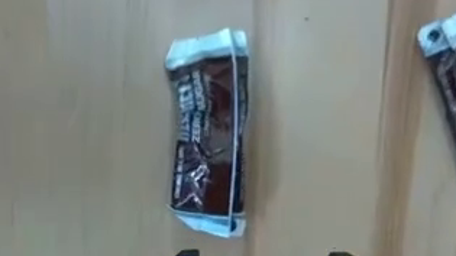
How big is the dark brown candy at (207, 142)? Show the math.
True size ≈ 7.4 cm
Edges: (207, 35), (207, 232)
Size in pixels = 232 - 35 = 197 px
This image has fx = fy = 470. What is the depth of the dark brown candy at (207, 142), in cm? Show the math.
Depth = focal length × true size / size in pixels = 470 × 7.4 / 197 = 17.7 cm
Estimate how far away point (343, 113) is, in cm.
19.3
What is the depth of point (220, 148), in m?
0.172
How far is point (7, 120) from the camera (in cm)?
17.0
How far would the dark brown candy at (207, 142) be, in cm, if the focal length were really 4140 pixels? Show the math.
Depth = focal length × true size / size in pixels = 4140 × 7.4 / 197 = 155.5 cm
